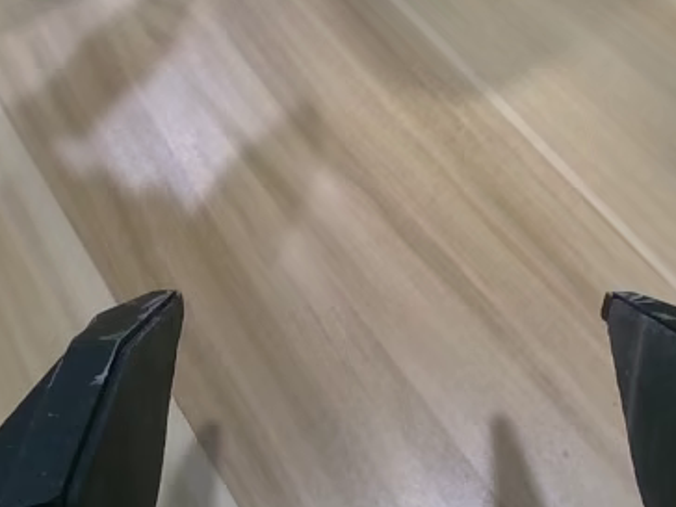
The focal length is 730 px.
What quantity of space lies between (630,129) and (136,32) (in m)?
0.173

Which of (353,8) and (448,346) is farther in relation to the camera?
(353,8)

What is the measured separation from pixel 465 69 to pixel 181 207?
10.6 cm

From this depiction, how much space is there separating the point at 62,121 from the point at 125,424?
0.586 feet

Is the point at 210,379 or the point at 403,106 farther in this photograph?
the point at 403,106

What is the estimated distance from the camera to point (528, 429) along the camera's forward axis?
7.58 inches

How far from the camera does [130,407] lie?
0.099 metres

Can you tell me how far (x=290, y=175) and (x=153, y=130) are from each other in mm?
50

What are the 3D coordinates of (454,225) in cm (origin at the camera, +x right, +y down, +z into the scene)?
(3.5, -0.8, 22.3)

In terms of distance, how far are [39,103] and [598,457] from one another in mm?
208

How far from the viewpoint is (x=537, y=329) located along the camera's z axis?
0.206 m

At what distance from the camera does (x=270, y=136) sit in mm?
242

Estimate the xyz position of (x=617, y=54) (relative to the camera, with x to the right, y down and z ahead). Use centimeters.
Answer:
(9.5, -6.7, 25.2)

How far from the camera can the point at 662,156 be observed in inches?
9.10

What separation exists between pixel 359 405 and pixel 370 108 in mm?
101

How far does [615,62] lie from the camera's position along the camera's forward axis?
25.0cm

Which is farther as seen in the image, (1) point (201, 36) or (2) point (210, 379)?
(1) point (201, 36)

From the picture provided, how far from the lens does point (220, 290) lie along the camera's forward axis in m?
0.215

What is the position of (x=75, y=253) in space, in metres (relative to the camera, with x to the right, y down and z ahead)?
(-0.079, 0.000, 0.223)

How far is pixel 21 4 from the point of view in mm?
276

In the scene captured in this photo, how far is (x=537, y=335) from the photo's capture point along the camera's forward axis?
205 mm
